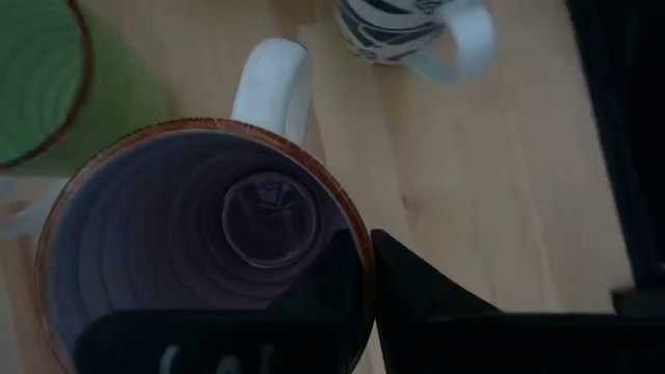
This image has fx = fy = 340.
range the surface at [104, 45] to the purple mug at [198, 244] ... 4 inches
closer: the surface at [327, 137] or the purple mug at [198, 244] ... The purple mug at [198, 244]
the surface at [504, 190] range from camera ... 9 inches
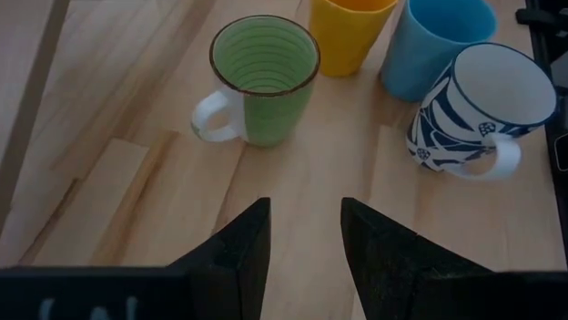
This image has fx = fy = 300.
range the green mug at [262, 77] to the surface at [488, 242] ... 11 inches
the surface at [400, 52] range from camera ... 12 inches
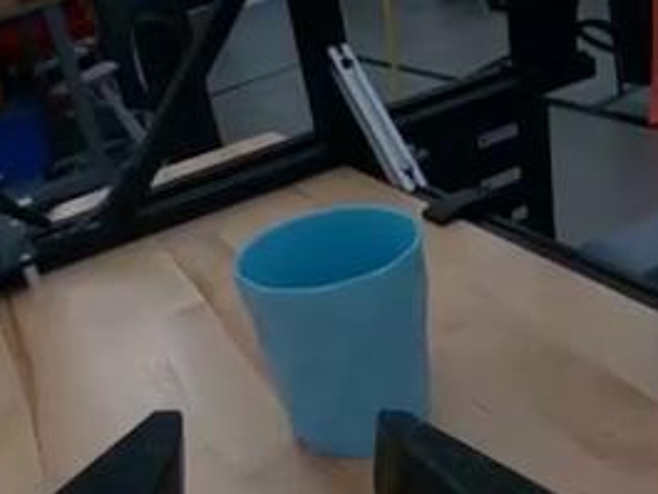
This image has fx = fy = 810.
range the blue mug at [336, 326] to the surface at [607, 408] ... 5 inches
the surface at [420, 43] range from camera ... 172 inches
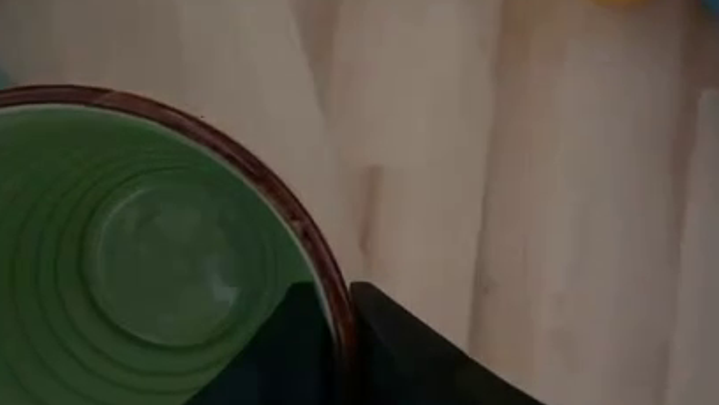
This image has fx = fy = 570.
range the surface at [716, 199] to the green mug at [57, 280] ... 17 inches
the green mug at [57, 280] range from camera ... 6 inches
